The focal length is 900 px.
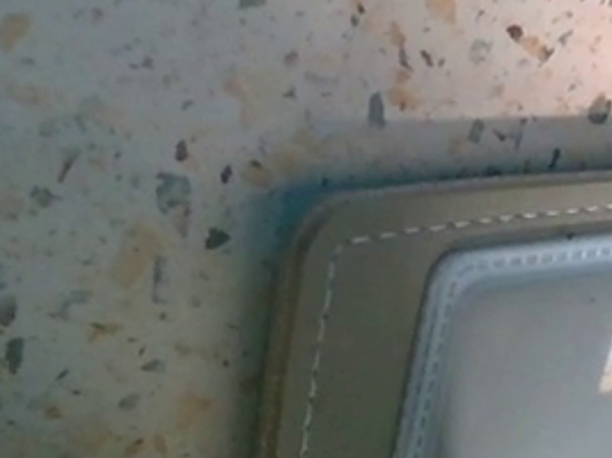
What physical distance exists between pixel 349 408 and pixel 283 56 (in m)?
0.034

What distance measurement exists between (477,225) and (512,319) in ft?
0.035

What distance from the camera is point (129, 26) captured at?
68 mm

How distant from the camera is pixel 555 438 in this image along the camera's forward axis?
99 mm

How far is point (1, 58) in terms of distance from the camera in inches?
2.53

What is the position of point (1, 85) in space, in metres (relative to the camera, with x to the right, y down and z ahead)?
(-0.022, -0.010, 0.065)

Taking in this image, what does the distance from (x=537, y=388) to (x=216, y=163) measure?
43 mm

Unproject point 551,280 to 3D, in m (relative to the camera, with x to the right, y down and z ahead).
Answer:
(0.025, 0.005, 0.090)

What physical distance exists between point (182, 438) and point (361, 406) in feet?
0.057

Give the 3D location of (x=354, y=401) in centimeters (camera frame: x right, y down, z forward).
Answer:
(0.5, 1.7, 8.6)

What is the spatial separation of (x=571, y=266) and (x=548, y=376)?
1.3 centimetres

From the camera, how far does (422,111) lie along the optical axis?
0.086 m

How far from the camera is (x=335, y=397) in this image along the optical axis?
0.278 feet

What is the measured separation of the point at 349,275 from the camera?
8.0 cm

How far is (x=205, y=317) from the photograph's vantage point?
0.081 meters

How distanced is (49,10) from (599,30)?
0.190ft

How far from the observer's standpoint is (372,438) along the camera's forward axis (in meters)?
0.088

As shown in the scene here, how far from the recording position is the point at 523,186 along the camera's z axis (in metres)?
0.087
